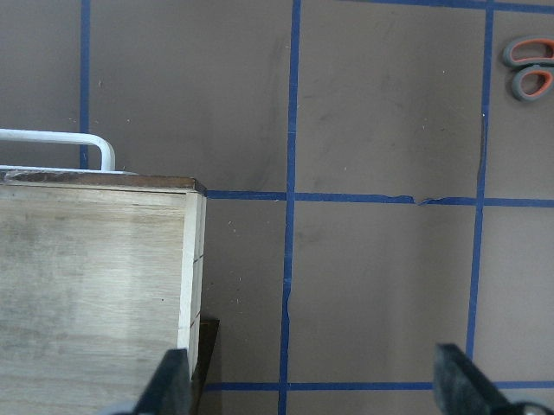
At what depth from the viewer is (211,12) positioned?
464mm

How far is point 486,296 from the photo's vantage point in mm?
509

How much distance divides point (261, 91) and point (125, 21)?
175 millimetres

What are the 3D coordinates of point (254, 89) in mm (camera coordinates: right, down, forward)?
(-27, -141, 473)

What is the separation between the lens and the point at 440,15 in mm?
480

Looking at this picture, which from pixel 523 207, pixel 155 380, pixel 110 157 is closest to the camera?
pixel 155 380

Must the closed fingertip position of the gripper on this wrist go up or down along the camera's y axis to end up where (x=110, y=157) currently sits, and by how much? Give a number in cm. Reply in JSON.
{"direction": "up", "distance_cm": 10.0}

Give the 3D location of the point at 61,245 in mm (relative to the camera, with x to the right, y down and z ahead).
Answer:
(-194, 32, 358)

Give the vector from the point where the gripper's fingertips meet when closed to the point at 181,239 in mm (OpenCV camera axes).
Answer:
(-100, -30, 204)

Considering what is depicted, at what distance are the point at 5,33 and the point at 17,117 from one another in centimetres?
9.5

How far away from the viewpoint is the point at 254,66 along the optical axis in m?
0.47

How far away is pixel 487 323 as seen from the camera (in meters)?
0.51

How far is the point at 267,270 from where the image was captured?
49.0 cm

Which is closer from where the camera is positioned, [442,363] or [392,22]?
[442,363]

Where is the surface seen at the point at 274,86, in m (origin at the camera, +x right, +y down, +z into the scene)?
(-0.004, -0.145, 0.474)

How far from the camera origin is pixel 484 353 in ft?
1.69

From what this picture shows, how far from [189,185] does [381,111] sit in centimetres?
28.3

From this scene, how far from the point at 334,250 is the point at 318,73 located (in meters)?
0.21

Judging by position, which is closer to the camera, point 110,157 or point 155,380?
point 155,380

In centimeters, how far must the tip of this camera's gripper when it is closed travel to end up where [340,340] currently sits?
36.3

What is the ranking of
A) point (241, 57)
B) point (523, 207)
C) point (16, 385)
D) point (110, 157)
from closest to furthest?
point (110, 157), point (16, 385), point (241, 57), point (523, 207)

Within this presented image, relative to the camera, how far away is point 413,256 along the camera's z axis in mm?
499

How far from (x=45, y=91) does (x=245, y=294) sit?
33.2cm

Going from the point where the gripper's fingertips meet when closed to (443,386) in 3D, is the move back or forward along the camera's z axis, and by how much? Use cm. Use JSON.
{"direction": "back", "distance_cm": 2.4}

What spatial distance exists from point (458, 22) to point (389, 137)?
16.1 centimetres

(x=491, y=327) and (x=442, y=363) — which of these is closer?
(x=442, y=363)

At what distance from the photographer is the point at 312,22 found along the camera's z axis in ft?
1.55
